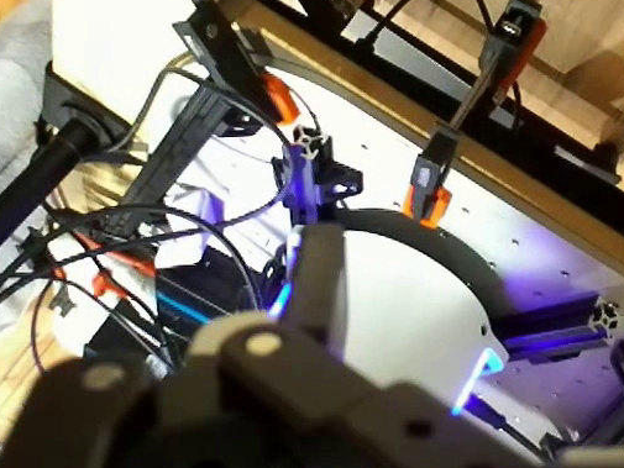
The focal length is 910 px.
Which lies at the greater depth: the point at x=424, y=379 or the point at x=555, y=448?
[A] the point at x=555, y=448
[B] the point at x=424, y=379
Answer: [A] the point at x=555, y=448
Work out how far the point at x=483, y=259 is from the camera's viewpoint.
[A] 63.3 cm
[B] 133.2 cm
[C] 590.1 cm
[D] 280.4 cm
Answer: [A] 63.3 cm
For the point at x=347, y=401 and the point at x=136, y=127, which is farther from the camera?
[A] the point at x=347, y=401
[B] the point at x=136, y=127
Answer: [B] the point at x=136, y=127
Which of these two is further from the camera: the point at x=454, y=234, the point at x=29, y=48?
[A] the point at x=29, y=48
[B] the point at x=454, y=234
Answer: [A] the point at x=29, y=48
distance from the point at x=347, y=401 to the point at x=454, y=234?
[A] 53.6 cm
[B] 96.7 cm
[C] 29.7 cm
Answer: [A] 53.6 cm
